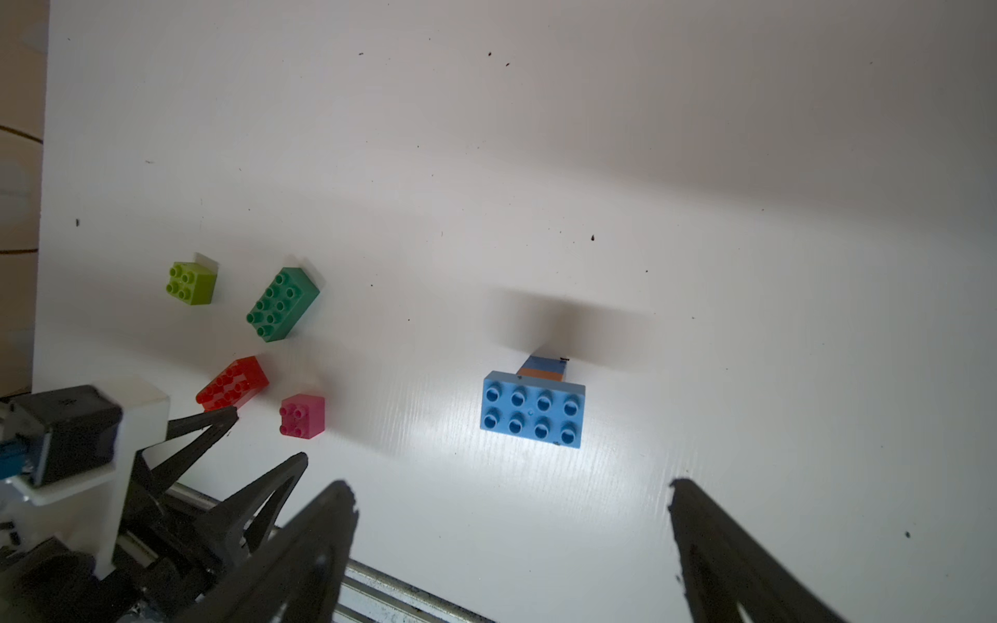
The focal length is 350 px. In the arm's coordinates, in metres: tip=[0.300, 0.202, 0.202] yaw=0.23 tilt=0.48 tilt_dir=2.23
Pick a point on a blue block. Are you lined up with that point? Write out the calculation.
Blue block: pixel (531, 407)
Spot straight below the gripper: (545, 390)
Offset right in the image ≈ -0.009 m
Offset up in the image ≈ -0.010 m
Image right, in the arm's axes = (cos(yaw), sin(yaw)) = (cos(0.23), sin(0.23)) = (0.974, 0.228)
Image up, in the arm's axes = (-sin(yaw), cos(yaw)) = (-0.228, 0.974)
Move = offset right * image right + offset up * image up = -0.009 * (0.974, 0.228) + (-0.010) * (-0.228, 0.974) = (-0.006, -0.012) m
New position = tip + move = (0.300, 0.202) + (-0.006, -0.012) = (0.294, 0.190) m
Distance to move = sqrt((-0.006)^2 + (-0.012)^2) = 0.013 m
Lined up (within 0.02 m)? 0.013 < 0.02, so yes
